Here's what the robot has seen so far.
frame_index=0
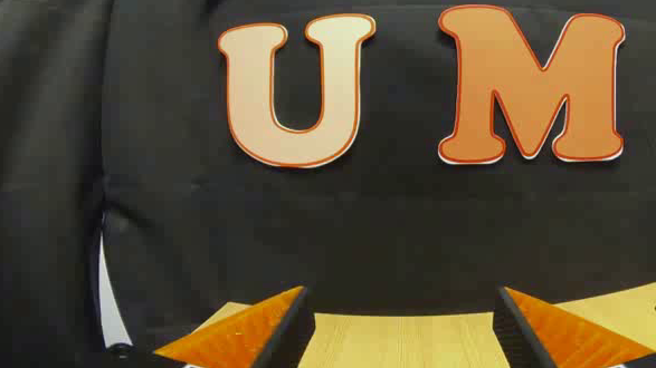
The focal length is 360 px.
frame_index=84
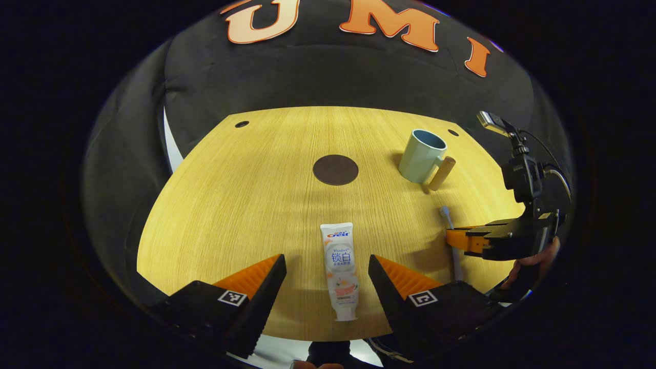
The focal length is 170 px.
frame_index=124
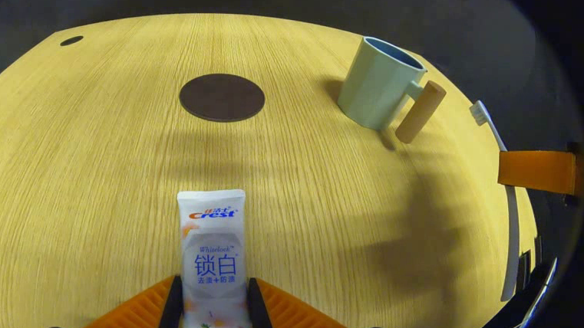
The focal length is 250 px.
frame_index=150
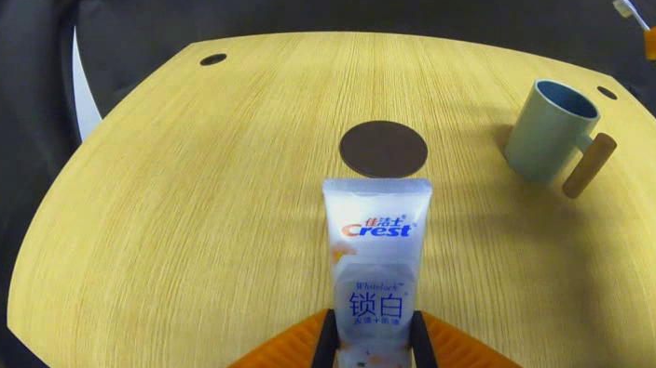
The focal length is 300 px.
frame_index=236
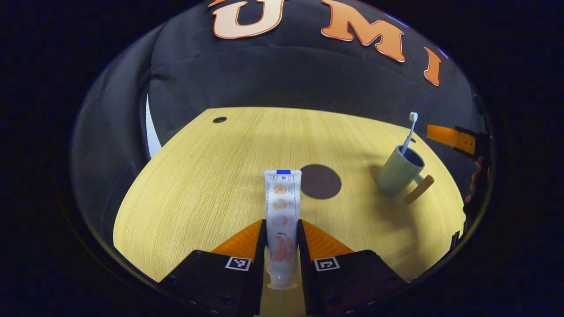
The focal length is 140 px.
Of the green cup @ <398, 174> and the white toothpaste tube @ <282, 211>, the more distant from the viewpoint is the green cup.
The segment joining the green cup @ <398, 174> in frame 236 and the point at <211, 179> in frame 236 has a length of 366 millimetres.
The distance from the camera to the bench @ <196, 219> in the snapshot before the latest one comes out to 264 millimetres.
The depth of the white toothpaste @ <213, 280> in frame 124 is 130 millimetres.
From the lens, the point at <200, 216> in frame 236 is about 190 millimetres away.
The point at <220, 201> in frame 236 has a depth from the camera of 218 millimetres.
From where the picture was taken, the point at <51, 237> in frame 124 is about 113 millimetres away.
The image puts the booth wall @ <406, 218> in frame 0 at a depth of 695 millimetres.
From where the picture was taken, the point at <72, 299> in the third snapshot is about 94 millimetres away.
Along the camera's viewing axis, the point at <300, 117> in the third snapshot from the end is 278 millimetres out.
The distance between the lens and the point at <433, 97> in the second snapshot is 518 millimetres.
